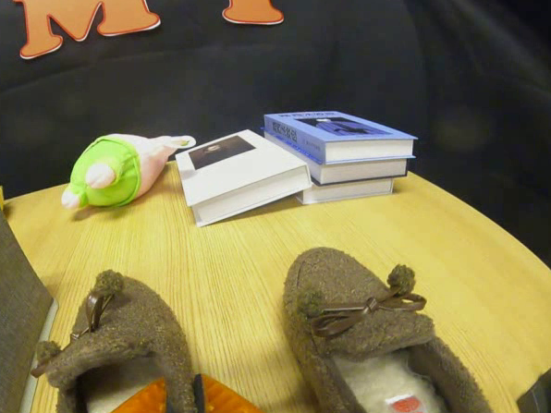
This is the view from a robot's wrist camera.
<question>In this picture, how far from the camera is point (340, 203)?</question>
<answer>41.9 cm</answer>
<question>nearer the camera? point (328, 90) or point (121, 178)</question>
<answer>Point (121, 178)</answer>
<question>For the log: distance between point (328, 90) and point (37, 215)?</question>
<answer>78.9 cm</answer>
<question>How far back from the lens is point (40, 398)?</question>
<answer>12.4 cm</answer>
<question>So how far away from us is point (434, 203) in this picture?</question>
<answer>41.8 cm</answer>
<question>Quick one: depth of point (37, 215)?</question>
<answer>44.7 cm</answer>
